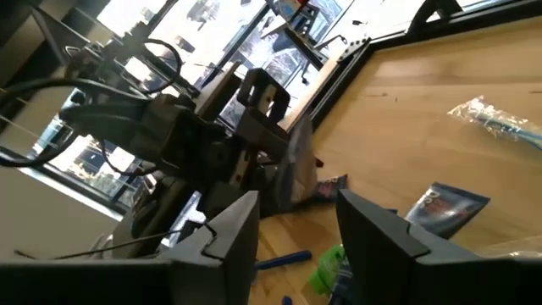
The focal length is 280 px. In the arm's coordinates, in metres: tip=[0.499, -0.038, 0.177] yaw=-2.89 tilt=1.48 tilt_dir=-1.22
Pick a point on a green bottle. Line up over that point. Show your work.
Green bottle: at (323, 278)
Where the gripper would land: below the image
Gap right in the image: about -0.105 m
Gap up in the image: about 0.094 m
Image right, in the arm's axes = (cos(yaw), sin(yaw)) = (cos(-2.89), sin(-2.89)) = (-0.969, -0.249)
Image up, in the arm's axes = (-sin(yaw), cos(yaw)) = (0.249, -0.969)
Move = gap right * image right + gap up * image up = -0.105 * (-0.969, -0.249) + 0.094 * (0.249, -0.969) = (0.125, -0.065) m
Goal = tip + move = (0.499, -0.038) + (0.125, -0.065) = (0.624, -0.103) m
Distance to move = sqrt(0.125^2 + (-0.065)^2) = 0.141 m
Already lined up (within 0.02 m)? 0.141 >= 0.02, so no
